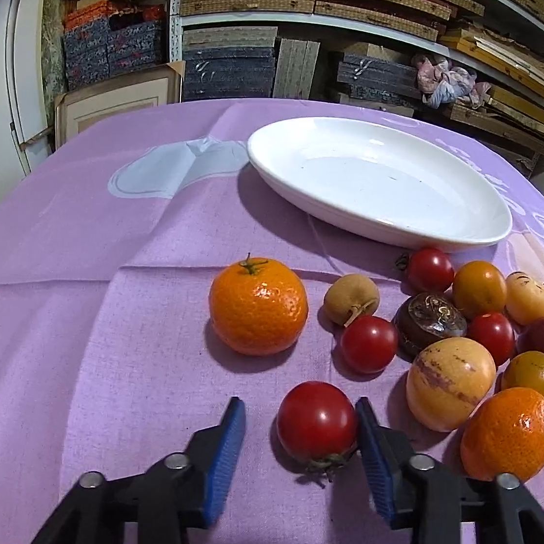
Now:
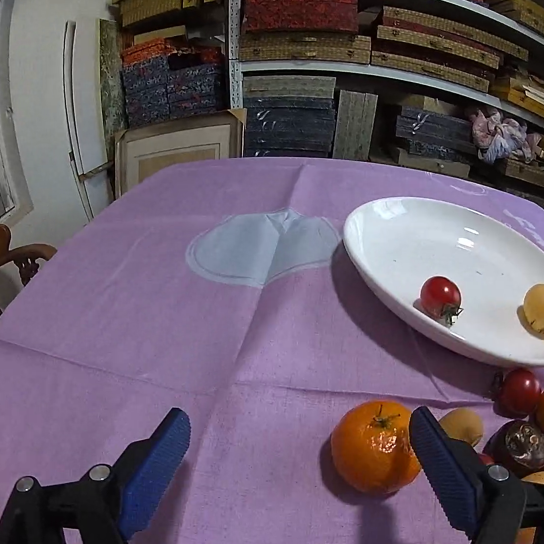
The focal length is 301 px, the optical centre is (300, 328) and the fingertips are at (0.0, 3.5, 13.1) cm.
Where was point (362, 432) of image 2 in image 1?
[230, 280]
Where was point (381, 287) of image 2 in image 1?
[279, 180]
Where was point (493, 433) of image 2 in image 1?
[397, 309]
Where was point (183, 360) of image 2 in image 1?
[93, 259]
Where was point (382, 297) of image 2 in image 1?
[280, 190]
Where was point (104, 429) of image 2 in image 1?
[24, 329]
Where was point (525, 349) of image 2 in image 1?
[433, 229]
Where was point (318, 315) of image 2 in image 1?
[218, 211]
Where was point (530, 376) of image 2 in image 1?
[439, 255]
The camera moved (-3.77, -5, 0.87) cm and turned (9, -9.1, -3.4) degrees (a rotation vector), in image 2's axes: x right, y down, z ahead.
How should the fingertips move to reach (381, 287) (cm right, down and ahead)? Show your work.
Same point in image 1: (279, 180)
Lens distortion: too large to triangulate
Depth by eye ≈ 19.7 cm
Right of the camera ≈ 5.5 cm
Down from the camera ≈ -2.8 cm
From the fingertips = (right, down, depth) - fingertips = (5.5, -2.8, 19.7) - (0.0, 3.5, 13.1) = (5.5, -6.3, 6.6) cm
If I closed now, would that point be between the fingertips? no
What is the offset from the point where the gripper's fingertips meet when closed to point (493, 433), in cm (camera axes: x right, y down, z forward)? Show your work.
Same point in image 1: (397, 309)
Lens distortion: too large to triangulate
Depth by eye ≈ 15.9 cm
Right of the camera ≈ 12.7 cm
Down from the camera ≈ 6.9 cm
From the fingertips = (right, down, depth) - fingertips = (12.7, 6.9, 15.9) - (0.0, 3.5, 13.1) = (12.7, 3.4, 2.8) cm
If I closed now, would that point be between the fingertips? no
